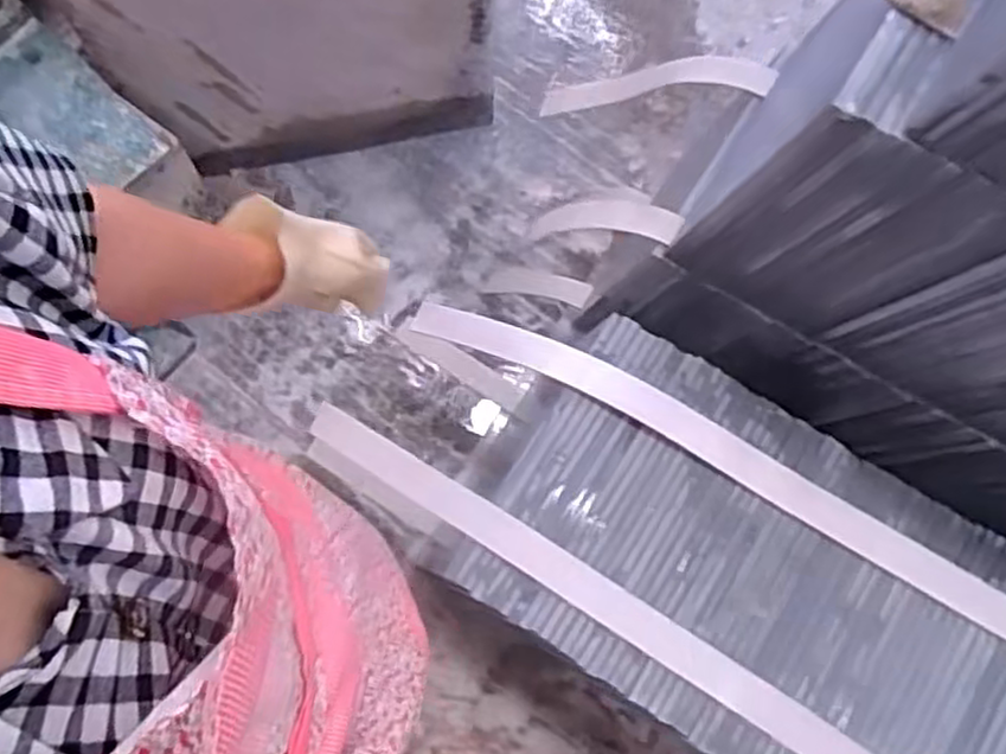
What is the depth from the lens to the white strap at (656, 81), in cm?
93.2
